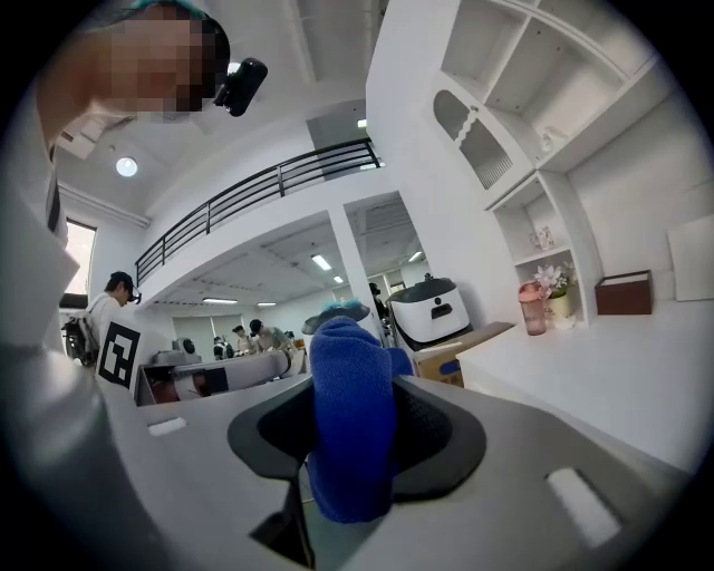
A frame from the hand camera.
depth reading for the surface at <394, 213>: 2.9 meters
farther from viewpoint the surface at <436, 224> vs the surface at <353, 182>: the surface at <353, 182>
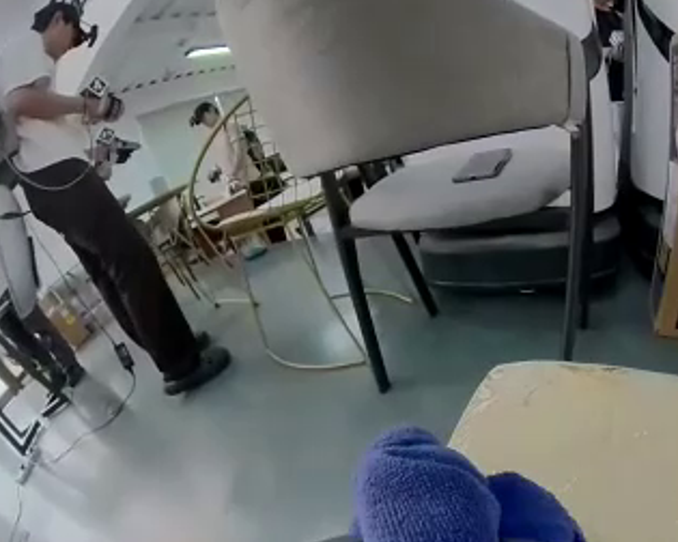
depth reading for the surface at <171, 469>: 0.9 meters
farther from viewpoint the surface at <438, 418> vs the surface at <248, 308>: the surface at <248, 308>
